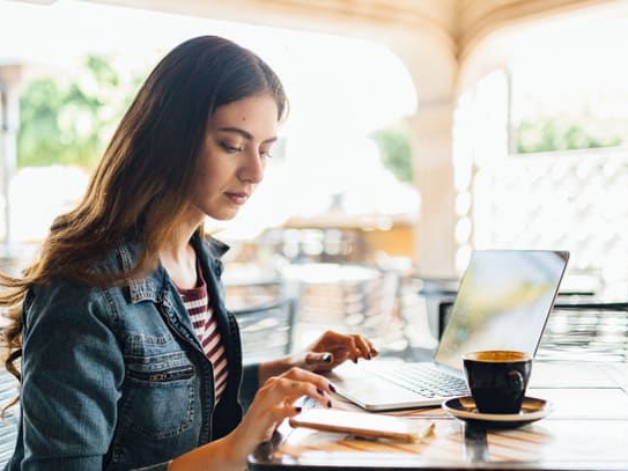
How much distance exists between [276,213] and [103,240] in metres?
7.36

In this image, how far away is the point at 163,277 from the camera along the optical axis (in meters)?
1.32

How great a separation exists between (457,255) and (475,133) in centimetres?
73

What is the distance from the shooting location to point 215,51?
1385 millimetres

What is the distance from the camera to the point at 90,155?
1138 centimetres

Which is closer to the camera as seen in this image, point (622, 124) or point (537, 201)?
point (537, 201)

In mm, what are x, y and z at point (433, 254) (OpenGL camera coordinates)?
(717, -111, -4743)

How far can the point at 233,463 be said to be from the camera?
1.05 m

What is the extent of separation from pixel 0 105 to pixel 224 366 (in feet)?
18.0

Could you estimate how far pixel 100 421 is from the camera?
3.57 ft

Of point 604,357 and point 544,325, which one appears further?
point 604,357

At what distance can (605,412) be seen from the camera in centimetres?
113

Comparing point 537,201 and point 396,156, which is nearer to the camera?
point 537,201

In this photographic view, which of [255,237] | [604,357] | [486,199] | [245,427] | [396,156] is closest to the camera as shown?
[245,427]

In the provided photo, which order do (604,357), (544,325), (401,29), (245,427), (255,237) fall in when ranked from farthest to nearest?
(255,237) → (401,29) → (604,357) → (544,325) → (245,427)

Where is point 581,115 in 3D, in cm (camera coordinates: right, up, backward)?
(417, 188, -1227)

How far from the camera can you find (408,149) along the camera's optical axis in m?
17.6

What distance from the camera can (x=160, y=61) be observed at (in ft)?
4.59

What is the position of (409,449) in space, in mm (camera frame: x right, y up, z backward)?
(115, -255, -941)

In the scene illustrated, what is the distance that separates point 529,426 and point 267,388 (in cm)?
35

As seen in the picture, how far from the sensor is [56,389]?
3.47 ft

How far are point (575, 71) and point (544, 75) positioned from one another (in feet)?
3.38

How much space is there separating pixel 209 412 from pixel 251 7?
2476 millimetres
